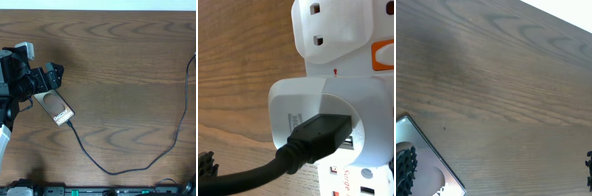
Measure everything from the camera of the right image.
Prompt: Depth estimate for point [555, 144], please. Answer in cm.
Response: It's 41.9 cm away.

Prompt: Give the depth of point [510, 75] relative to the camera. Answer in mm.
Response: Depth: 415 mm.

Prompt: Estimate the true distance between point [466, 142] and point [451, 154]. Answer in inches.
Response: Around 1.3 in, point to point.

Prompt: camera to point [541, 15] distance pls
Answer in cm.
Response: 52.8 cm from the camera.

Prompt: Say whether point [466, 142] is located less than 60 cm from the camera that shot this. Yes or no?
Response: yes

